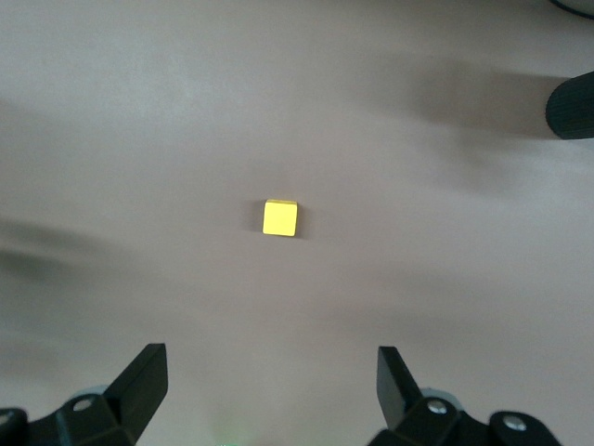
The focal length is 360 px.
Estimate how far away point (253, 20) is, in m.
0.553
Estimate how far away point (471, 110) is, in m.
0.573
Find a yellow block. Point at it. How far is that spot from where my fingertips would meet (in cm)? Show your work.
Where the fingertips would meet: at (275, 355), depth: about 16.4 cm
Yellow block: at (279, 211), depth: about 55.4 cm
Ahead = object depth - fingertip depth = 55.4 - 16.4 = 39.0 cm
Right of the fingertips: about -1.9 cm
Down from the fingertips: about -8.0 cm
Total distance = sqrt(ahead^2 + right^2 + down^2) = sqrt(39.0^2 + (-1.9)^2 + (-8.0)^2) = 39.9 cm
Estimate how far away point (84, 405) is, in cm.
10.6
